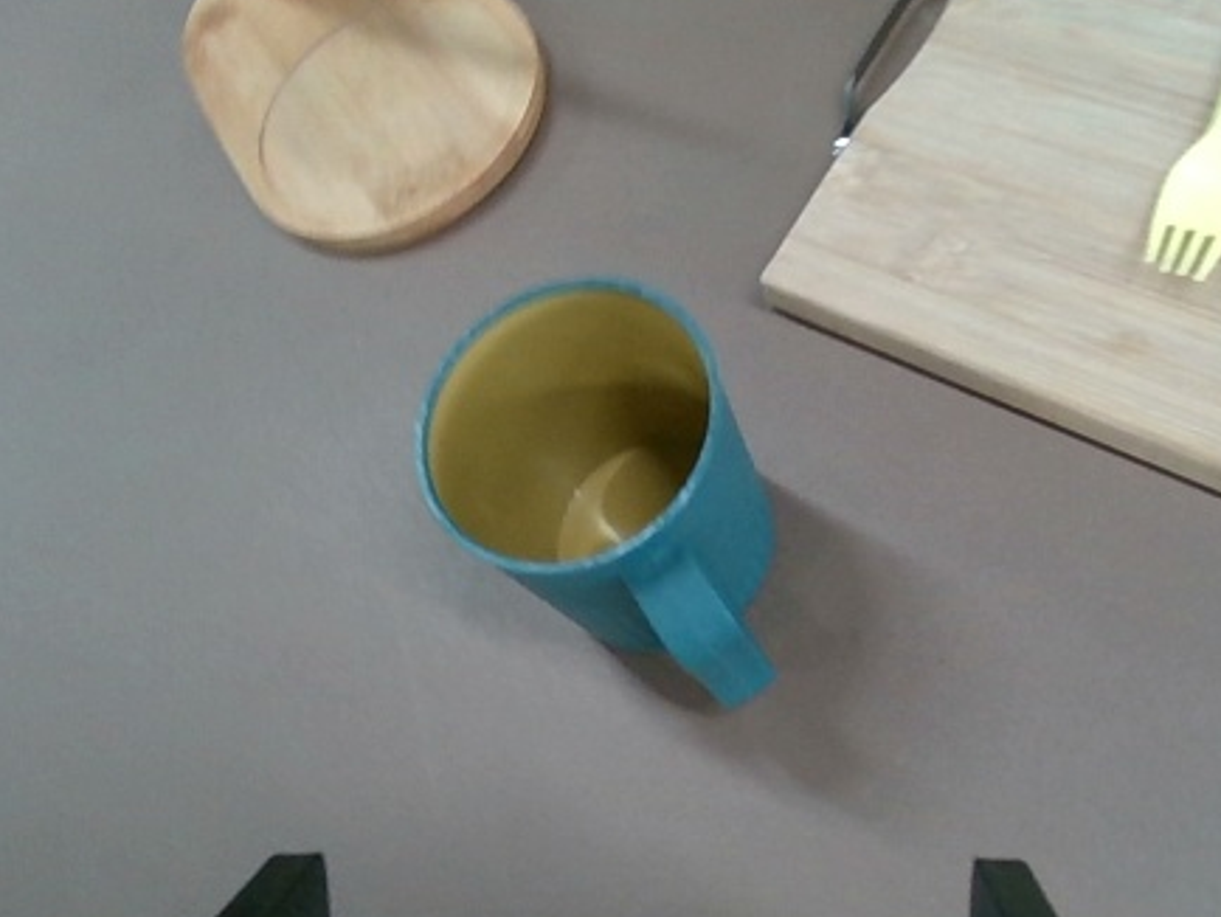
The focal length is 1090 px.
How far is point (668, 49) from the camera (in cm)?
44.8
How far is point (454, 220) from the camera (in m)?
0.44
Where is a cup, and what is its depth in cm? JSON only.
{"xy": [580, 454], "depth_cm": 36.5}
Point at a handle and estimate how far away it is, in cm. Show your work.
Pixel: (693, 623)
Opposite edges: (673, 653), (731, 609)
Span in pixels = √((731 - 673)² + (653 - 609)²) = 73 px
Physical span ≈ 1.8 cm
Distance from the camera = focal length · physical span / span in pixels = 1090 · 1.8 / 73 = 26.9 cm
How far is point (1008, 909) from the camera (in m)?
0.13
